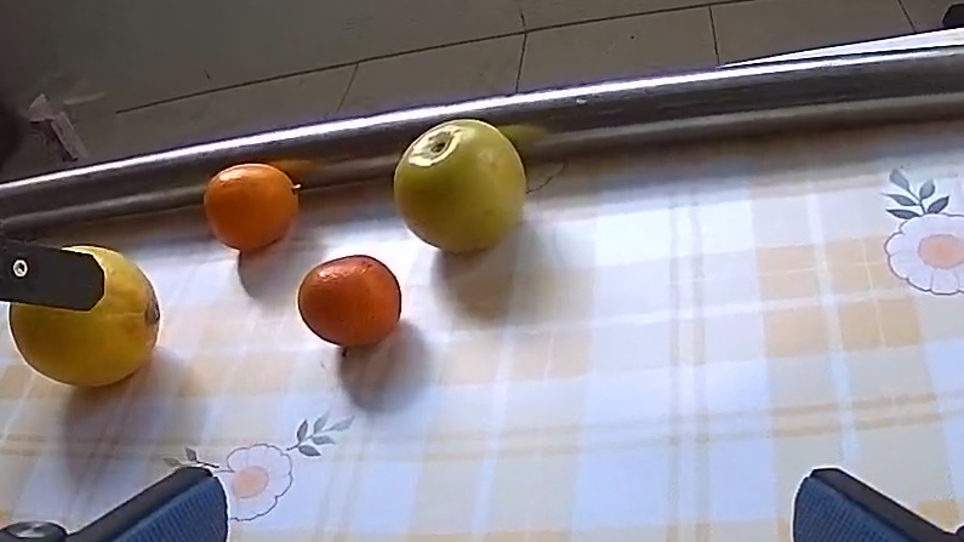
Query: Estimate depth: the green apple @ (461, 178). Give it in meters. A rough figure will do.
Result: 0.31 m.
Query: Ignore everything else; how wide is the green apple @ (461, 178) in meters? A rough figure will do.
Result: 0.05 m.
Query: How wide is the orange @ (346, 298) from the gripper's point of view in meters? A rough figure will do.
Result: 0.04 m.
